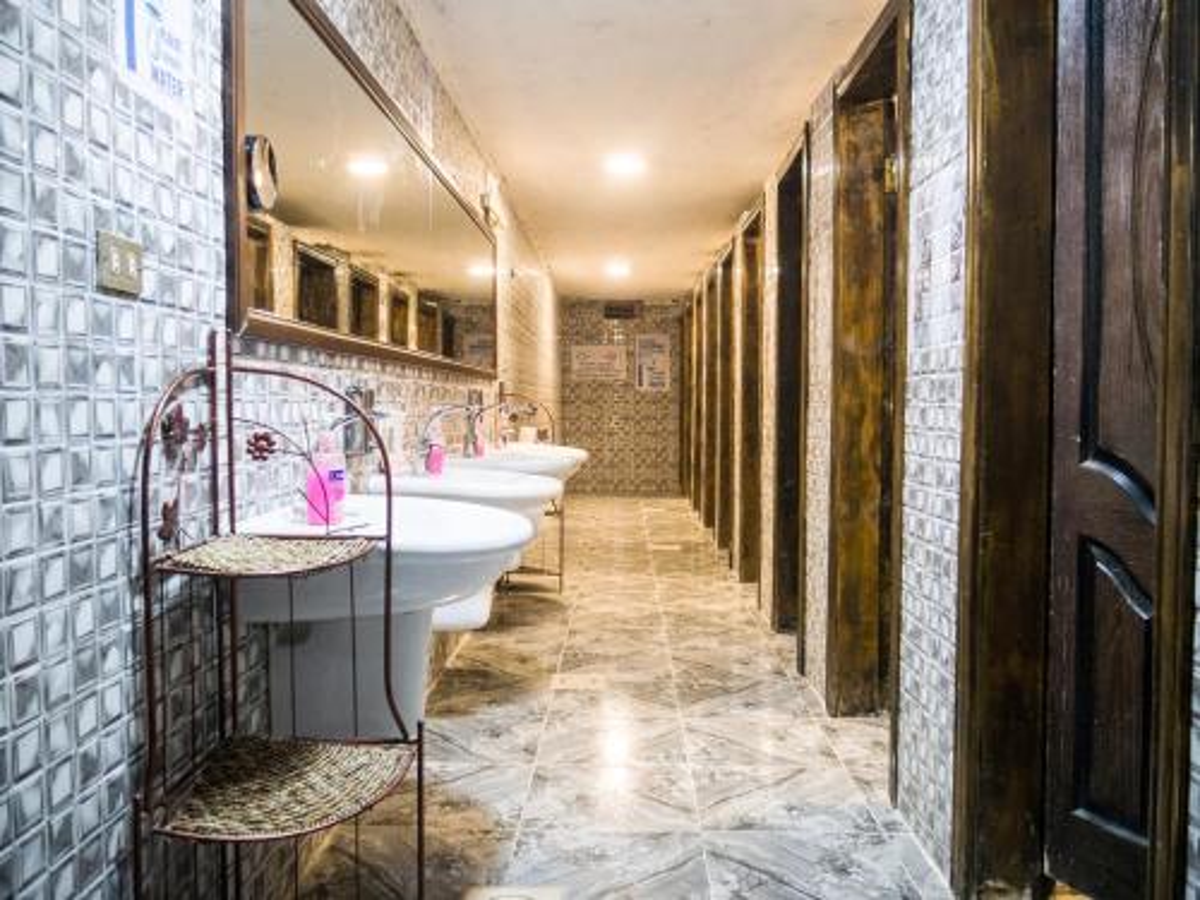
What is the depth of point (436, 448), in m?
2.814
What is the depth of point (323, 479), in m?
1.630
